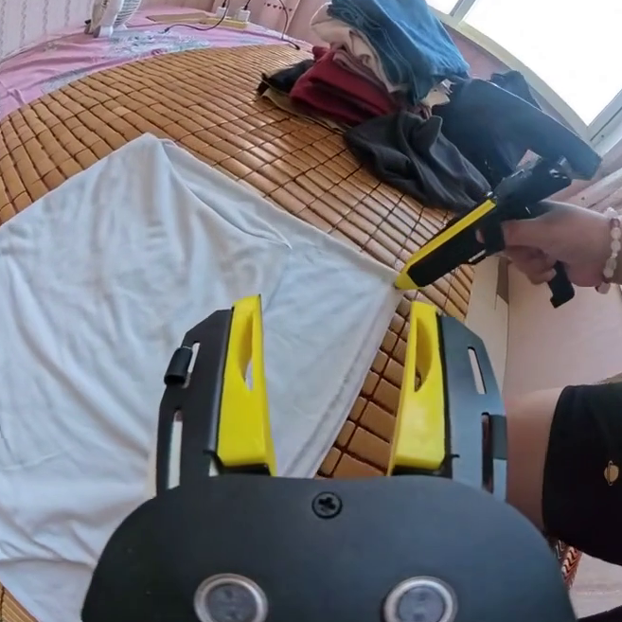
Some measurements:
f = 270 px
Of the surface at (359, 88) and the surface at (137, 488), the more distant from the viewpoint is the surface at (359, 88).
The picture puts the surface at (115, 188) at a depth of ten inches.
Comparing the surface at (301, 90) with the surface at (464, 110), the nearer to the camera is the surface at (301, 90).
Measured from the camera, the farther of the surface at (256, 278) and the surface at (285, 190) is the surface at (285, 190).
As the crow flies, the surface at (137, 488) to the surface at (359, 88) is twenty-six inches.
